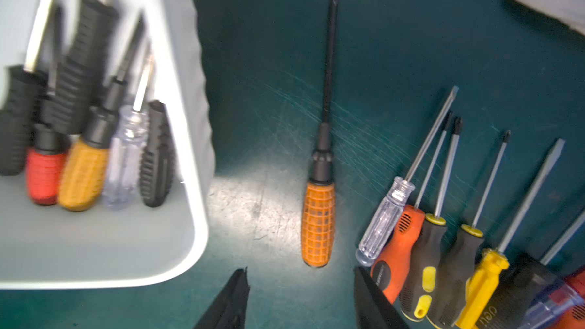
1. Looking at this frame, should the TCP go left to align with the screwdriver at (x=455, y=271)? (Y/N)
N
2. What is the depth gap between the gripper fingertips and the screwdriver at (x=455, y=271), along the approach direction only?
It's 57 millimeters.
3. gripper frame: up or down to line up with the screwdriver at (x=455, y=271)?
Move down.
